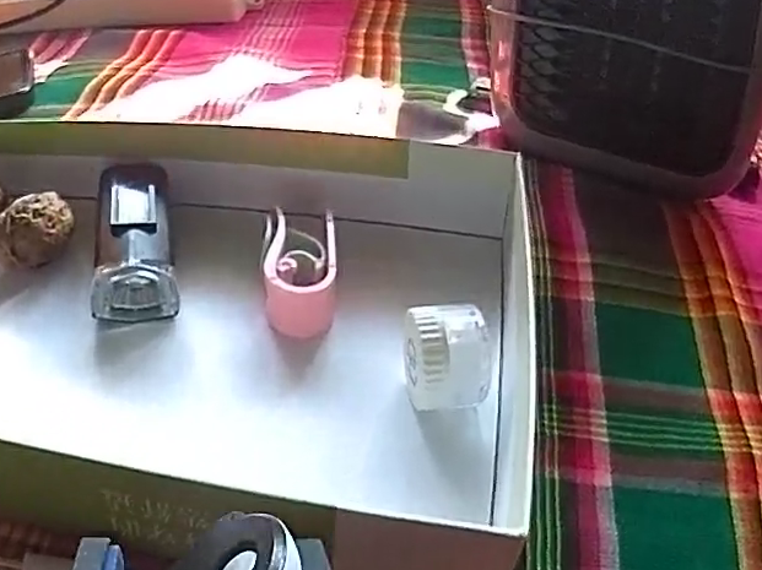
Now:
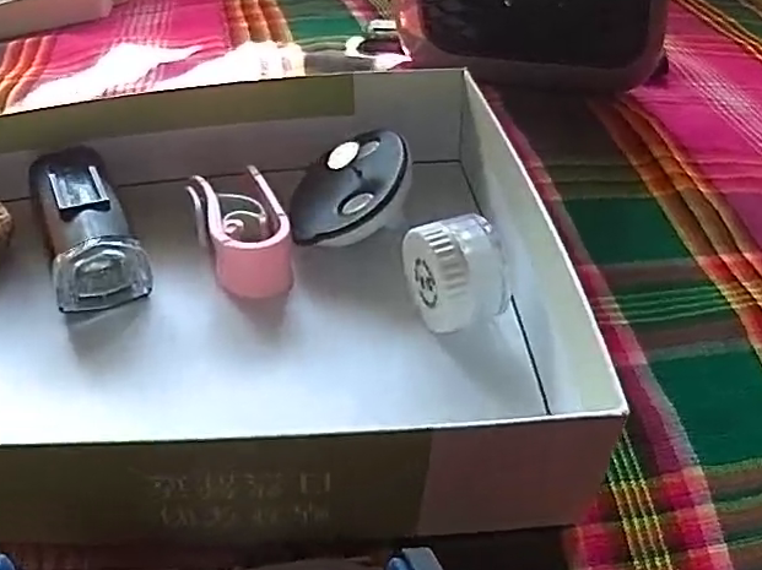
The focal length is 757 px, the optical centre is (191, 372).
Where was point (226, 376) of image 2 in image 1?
[223, 407]
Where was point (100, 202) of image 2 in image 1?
[148, 224]
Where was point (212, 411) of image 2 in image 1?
[194, 435]
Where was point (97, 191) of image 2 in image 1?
[149, 212]
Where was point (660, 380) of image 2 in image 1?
[617, 507]
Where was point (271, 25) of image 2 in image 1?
[386, 61]
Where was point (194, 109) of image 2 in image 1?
[259, 148]
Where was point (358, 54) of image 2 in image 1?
[455, 110]
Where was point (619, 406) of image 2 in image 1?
[513, 532]
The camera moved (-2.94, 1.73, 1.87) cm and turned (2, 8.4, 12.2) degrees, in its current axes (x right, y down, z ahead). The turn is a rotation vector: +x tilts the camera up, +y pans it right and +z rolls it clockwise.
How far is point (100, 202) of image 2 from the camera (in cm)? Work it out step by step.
In image 1: (148, 224)
Lens distortion: small
Corrected for the turn = (148, 224) rotated by (-2, -8.4, -12.2) degrees = (8, 273)
Shift in x = 8 - 100 = -92 px
Pixels from centre = 8 - 191 = -183 px
Depth = (focal length * move right - pixels from centre * move ahead) / shift = (757 * (-2.94) - (-183) * 1.87) / (-92) = (-2225.58 - (-342.21)) / (-92) = -1883.37 / (-92) = 20.5 cm
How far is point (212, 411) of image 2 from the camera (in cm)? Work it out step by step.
In image 1: (194, 435)
Lens distortion: small
Corrected for the turn = (194, 435) rotated by (-2, -8.4, -12.2) degrees = (99, 472)
Shift in x = 99 - 212 = -113 px
Pixels from centre = 99 - 191 = -92 px
Depth = (focal length * move right - pixels from centre * move ahead) / shift = (757 * (-2.94) - (-92) * 1.87) / (-113) = (-2225.58 - (-172.04)) / (-113) = -2053.54 / (-113) = 18.2 cm
